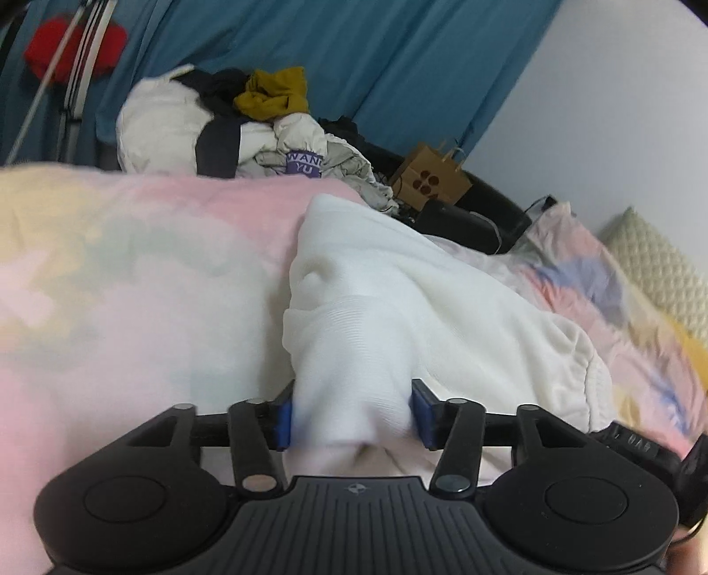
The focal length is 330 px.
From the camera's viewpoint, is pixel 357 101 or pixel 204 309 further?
pixel 357 101

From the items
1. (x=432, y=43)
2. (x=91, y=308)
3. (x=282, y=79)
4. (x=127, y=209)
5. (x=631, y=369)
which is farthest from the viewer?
(x=432, y=43)

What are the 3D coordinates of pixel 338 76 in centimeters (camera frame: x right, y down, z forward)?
(-7.8, -92.7, 107.1)

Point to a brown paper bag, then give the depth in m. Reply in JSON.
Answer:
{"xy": [429, 178], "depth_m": 1.275}

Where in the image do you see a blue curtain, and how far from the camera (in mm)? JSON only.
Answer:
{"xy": [354, 58], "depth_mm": 1032}

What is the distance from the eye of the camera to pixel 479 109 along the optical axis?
4.358 ft

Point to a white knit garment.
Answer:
(398,309)

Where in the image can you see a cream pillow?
(659, 270)

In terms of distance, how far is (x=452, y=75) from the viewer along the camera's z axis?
46.01 inches

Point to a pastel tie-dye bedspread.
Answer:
[110, 288]

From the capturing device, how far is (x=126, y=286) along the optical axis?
20.1 cm

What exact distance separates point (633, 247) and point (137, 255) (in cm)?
156.9

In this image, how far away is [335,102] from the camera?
3.783 ft

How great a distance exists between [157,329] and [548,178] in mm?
1629

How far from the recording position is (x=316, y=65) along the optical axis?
39.95 inches

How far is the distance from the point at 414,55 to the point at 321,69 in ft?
1.332

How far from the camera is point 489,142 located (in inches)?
55.37

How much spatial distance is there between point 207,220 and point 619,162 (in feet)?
5.374

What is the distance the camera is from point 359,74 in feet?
3.571

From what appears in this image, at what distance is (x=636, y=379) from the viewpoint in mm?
602

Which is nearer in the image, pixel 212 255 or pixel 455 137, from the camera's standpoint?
pixel 212 255

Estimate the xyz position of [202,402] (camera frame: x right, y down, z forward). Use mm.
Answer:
(-95, 57, 177)
